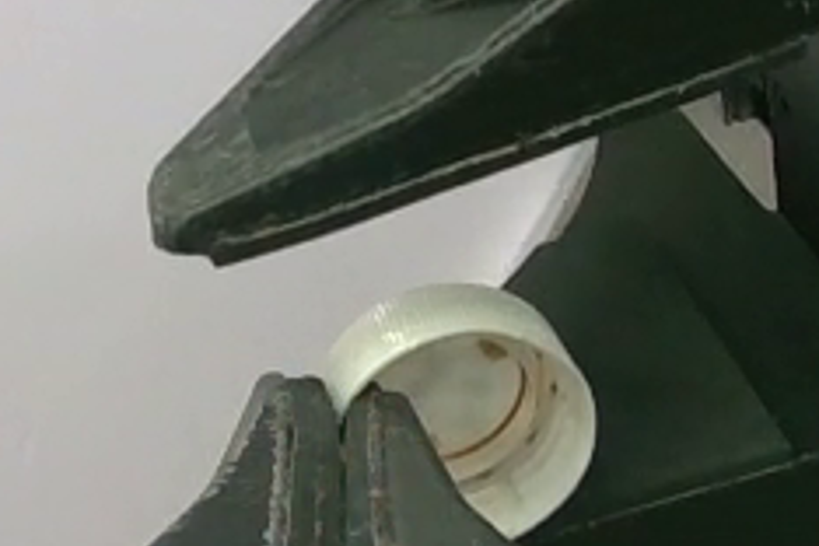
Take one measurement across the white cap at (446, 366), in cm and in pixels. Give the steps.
True size ~ 3.0 cm
Edge pixels: (373, 310), (582, 469)
Size in the image = sqrt((582 - 373)**2 + (469 - 310)**2) = 263 px
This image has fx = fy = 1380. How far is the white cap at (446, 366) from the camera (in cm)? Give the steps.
Depth = focal length * true size / size in the image = 1380 * 3.0 / 263 = 15.7 cm
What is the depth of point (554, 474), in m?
0.156
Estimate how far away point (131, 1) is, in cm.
81.3
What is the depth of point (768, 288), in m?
0.186
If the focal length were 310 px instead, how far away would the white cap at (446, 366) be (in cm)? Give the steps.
Depth = focal length * true size / size in the image = 310 * 3.0 / 263 = 3.5 cm
